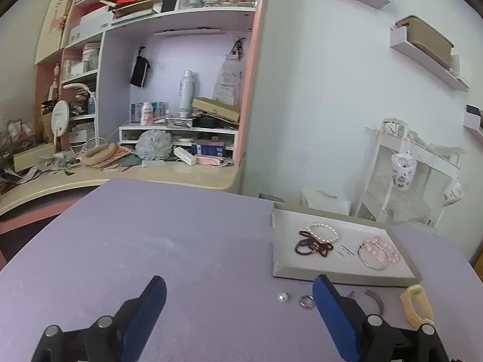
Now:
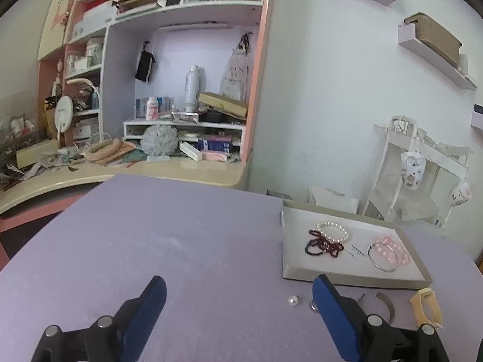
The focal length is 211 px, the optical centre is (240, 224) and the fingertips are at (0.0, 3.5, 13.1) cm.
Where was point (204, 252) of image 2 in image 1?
[197, 253]
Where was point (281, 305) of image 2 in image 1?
[273, 302]
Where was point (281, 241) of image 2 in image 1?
[272, 242]
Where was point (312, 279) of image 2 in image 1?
[308, 278]
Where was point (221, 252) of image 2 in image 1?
[213, 253]
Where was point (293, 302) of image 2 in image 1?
[283, 299]
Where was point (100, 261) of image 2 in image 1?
[96, 262]
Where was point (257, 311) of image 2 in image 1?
[249, 307]
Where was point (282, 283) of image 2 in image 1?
[273, 281]
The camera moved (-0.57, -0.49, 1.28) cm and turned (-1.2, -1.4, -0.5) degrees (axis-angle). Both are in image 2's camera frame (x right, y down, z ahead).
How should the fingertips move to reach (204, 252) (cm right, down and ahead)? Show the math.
Same point in image 1: (197, 253)
Lens distortion: small
Without the rotation = (197, 253) rotated by (1.2, 1.4, 0.5) degrees = (202, 248)
Shift in y = 248 - 252 = -4 px, too small to triangulate
Depth by eye ≈ 30.7 cm
Right of the camera ≈ -5.3 cm
Down from the camera ≈ 4.3 cm
From the fingertips = (right, down, depth) - fingertips = (-5.3, 4.3, 30.7) - (0.0, 3.5, 13.1) = (-5.3, 0.8, 17.6) cm
Between the fingers? no
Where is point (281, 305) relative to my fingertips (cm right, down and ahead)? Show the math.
Same point in image 1: (273, 302)
Lens distortion: small
Without the rotation = (273, 302) rotated by (1.2, 1.4, 0.5) degrees = (277, 298)
Shift in y = 298 - 305 = -7 px, too small to triangulate
Depth by eye ≈ 24.5 cm
Right of the camera ≈ 5.2 cm
Down from the camera ≈ 10.2 cm
From the fingertips = (right, down, depth) - fingertips = (5.2, 10.2, 24.5) - (0.0, 3.5, 13.1) = (5.2, 6.7, 11.4) cm
Between the fingers? no
